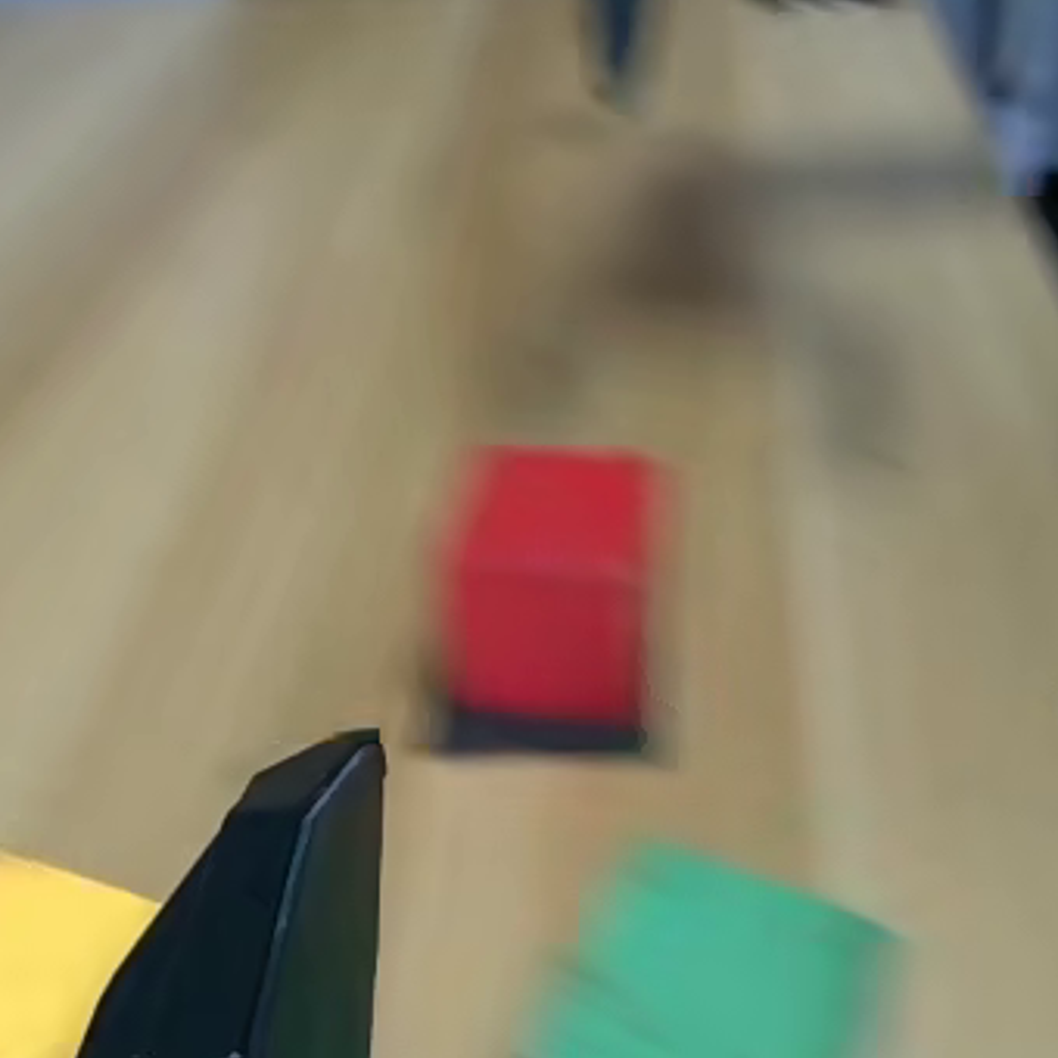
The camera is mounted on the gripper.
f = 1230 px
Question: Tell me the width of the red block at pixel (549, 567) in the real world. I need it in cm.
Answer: Around 3.8 cm

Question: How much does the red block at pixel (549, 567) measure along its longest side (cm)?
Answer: Around 5.5 cm

